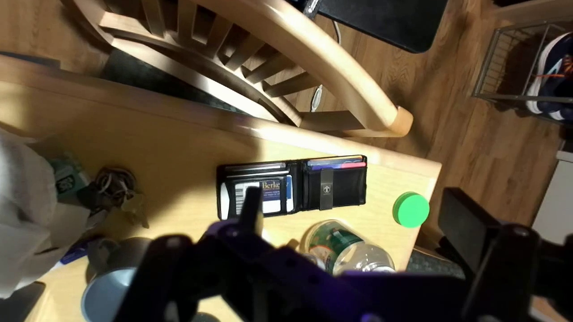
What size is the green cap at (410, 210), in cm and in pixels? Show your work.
Actual size: about 5.9 cm
Edges: (403, 225), (419, 194)
Size in the image = sqrt((419 - 403)^2 + (225 - 194)^2) = 35 px
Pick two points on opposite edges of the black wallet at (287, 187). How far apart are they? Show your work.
Actual size: about 23.1 cm
Edges: (216, 192), (365, 182)
Size in the image = sqrt((365 - 216)^2 + (192 - 182)^2) = 149 px
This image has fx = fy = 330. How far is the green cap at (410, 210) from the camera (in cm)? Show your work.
Depth = focal length * actual size / size in the image = 330 * 5.9 / 35 = 55.6 cm
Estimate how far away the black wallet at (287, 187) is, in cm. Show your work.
Depth = focal length * actual size / size in the image = 330 * 23.1 / 149 = 51.2 cm
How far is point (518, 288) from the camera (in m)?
0.081
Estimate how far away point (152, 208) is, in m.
0.448
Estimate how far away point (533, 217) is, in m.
1.885
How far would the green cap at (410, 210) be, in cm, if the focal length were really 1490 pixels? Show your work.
Depth = focal length * actual size / size in the image = 1490 * 5.9 / 35 = 251.2 cm
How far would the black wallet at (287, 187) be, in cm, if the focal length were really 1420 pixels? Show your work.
Depth = focal length * actual size / size in the image = 1420 * 23.1 / 149 = 220.1 cm
